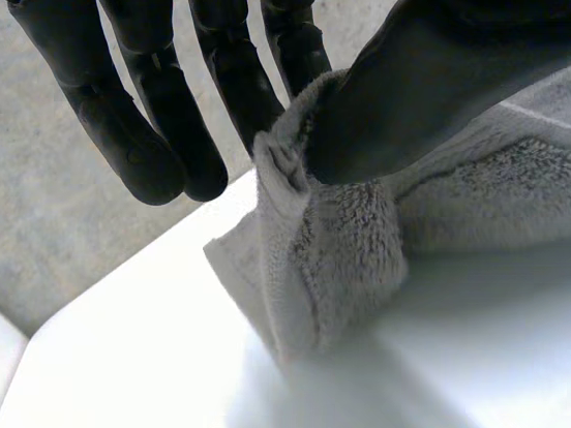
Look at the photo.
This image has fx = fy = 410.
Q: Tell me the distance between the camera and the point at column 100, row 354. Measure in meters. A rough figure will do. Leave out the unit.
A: 0.40
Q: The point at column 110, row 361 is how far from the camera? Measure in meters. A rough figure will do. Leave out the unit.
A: 0.37
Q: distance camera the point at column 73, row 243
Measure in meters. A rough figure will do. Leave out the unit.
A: 0.59
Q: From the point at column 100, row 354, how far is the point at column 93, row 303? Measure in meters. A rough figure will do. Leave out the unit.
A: 0.16
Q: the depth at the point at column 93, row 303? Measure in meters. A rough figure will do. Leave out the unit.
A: 0.54
